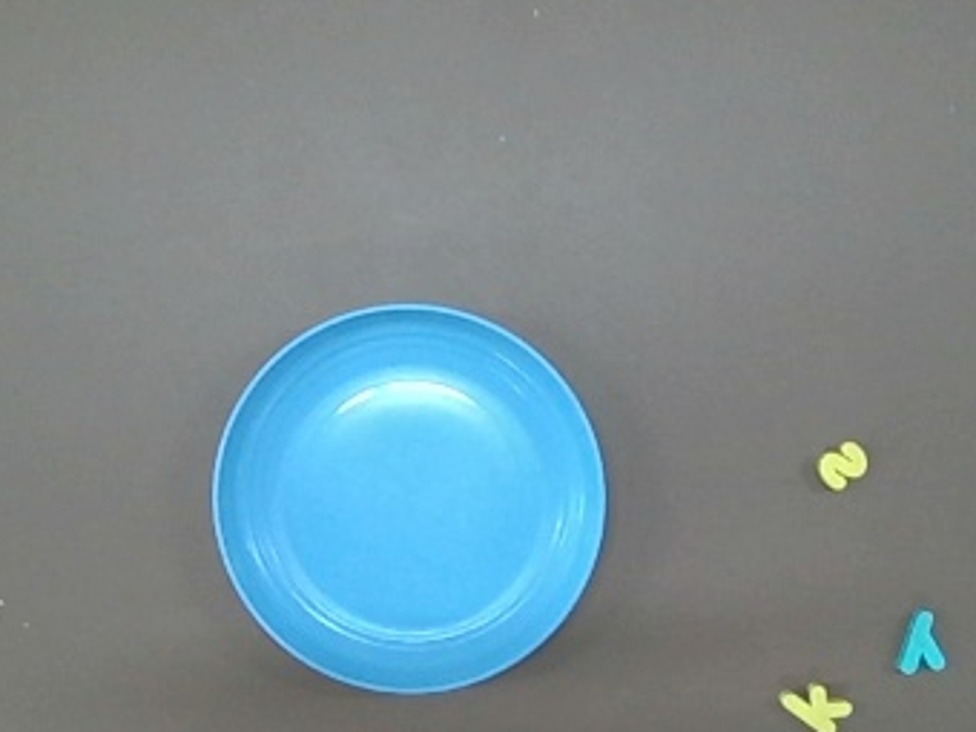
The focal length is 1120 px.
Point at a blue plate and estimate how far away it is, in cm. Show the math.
Pixel: (406, 477)
Opposite edges: (213, 499), (604, 499)
Size in pixels = 604 - 213 = 391 px
Physical size ≈ 19.8 cm
Depth = focal length × physical size / size in pixels = 1120 × 19.8 / 391 = 56.7 cm
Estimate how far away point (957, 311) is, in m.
0.575
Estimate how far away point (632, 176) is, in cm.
57.2
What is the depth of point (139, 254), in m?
0.579
